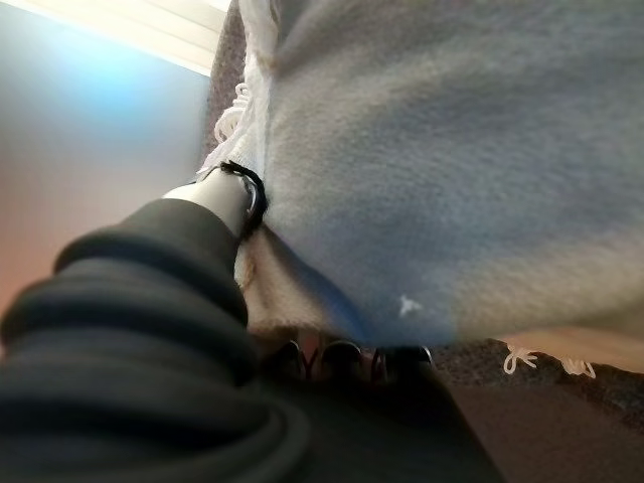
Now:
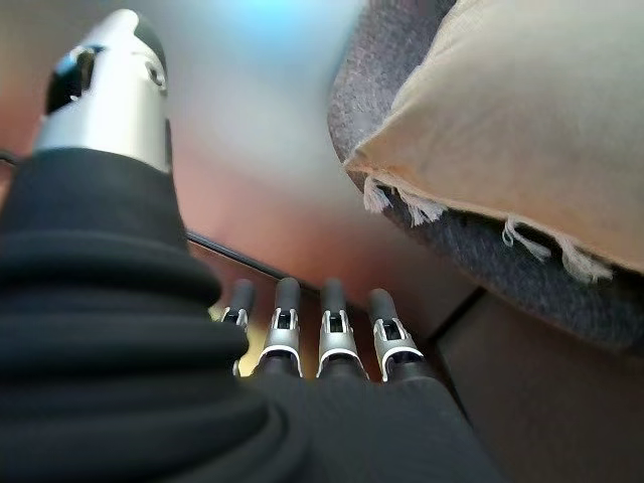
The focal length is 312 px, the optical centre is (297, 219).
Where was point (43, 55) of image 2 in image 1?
out of view
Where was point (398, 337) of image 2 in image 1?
moved
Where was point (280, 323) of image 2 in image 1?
moved
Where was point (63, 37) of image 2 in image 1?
out of view
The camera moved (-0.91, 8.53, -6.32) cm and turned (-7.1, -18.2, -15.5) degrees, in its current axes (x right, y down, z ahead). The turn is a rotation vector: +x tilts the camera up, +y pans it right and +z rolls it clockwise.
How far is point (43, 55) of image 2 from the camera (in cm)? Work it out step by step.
In image 1: out of view, so can't triangulate
Depth ≈ 80.0 cm
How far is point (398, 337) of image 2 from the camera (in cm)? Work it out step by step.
In image 1: it moved, so can't triangulate
Depth ≈ 12.4 cm
